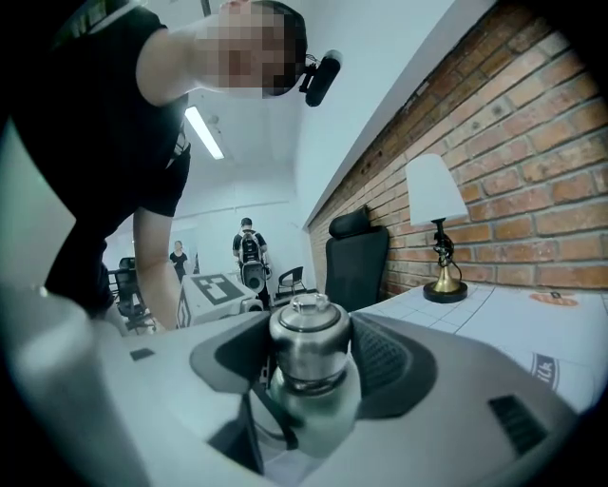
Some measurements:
**Question:** the depth at the spot at column 266, row 215 in m?
**Answer:** 3.10 meters

**Question:** What's the camera depth reading for the spot at column 274, row 226 in m?
**Answer:** 3.10 meters

**Question:** From the camera's point of view, is the spot at column 219, row 266 or the spot at column 251, row 319 farther away?
**Answer:** the spot at column 219, row 266

**Question:** How far from the camera would you say the spot at column 252, row 180 is in m?
**Answer:** 3.14 meters

